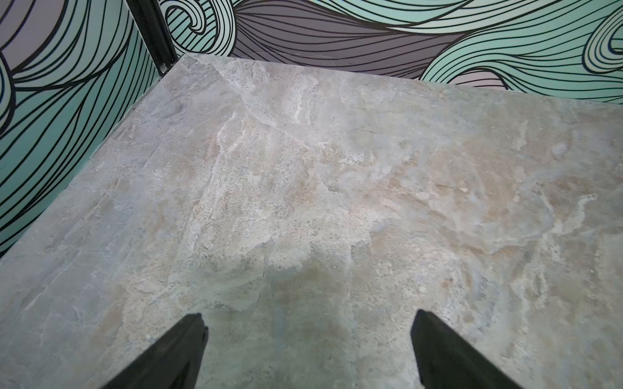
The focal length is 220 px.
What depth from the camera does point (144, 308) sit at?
154 mm

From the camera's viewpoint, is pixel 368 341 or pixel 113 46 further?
pixel 113 46

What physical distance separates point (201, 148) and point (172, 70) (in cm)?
17.5

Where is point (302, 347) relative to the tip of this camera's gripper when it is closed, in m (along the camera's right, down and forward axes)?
(-0.003, 0.043, 0.051)

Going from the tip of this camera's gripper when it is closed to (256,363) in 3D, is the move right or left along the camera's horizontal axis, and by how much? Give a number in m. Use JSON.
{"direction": "left", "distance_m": 0.033}

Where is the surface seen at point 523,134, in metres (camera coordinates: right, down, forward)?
(0.287, -0.080, 0.290)

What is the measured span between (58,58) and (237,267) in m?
0.293

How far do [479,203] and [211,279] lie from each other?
10.20 inches

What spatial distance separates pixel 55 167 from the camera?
24.5cm

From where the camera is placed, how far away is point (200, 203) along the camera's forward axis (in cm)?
20.4

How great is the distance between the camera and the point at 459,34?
1.101 ft

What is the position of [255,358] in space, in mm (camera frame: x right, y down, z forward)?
(-34, 97, 142)

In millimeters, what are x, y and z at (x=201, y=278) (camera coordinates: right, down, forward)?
(-81, 58, 167)

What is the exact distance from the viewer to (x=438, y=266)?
7.20 inches

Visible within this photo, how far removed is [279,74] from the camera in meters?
0.336

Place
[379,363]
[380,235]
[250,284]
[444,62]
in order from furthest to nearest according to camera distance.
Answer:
1. [444,62]
2. [380,235]
3. [250,284]
4. [379,363]

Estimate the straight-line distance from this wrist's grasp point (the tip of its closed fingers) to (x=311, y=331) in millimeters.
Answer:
67

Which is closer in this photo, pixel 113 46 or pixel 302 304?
pixel 302 304

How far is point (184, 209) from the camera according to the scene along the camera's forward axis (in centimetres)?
19.9

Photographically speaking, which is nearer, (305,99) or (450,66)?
(305,99)

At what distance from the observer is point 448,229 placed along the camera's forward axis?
0.667ft

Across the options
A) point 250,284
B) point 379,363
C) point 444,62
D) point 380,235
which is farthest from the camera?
point 444,62

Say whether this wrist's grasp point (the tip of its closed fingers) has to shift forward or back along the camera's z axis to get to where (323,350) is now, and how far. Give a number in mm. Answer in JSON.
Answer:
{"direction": "forward", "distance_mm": 51}

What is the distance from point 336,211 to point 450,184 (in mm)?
131

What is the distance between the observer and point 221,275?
169mm

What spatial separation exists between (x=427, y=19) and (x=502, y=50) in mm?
134

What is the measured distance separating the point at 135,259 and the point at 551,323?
1.057 ft
